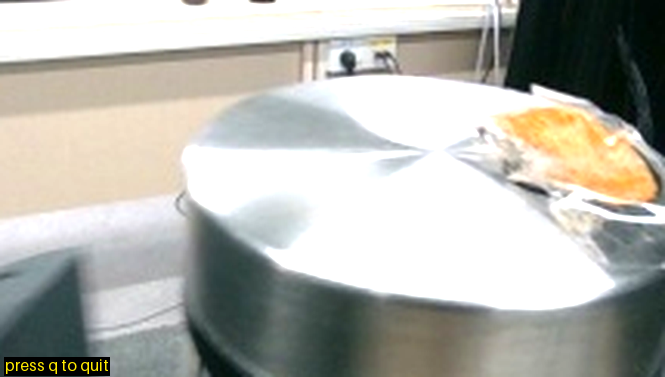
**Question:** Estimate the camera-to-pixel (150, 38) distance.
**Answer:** 1.47 m

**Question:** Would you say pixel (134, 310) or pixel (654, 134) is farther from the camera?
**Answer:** Pixel (134, 310)

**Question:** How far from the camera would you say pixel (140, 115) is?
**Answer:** 1.56 m

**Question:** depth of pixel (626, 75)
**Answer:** 1.39 m

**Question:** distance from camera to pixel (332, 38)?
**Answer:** 1.63 m

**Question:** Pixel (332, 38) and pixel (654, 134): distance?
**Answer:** 0.75 m

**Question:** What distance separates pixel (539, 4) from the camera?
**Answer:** 1.31 m

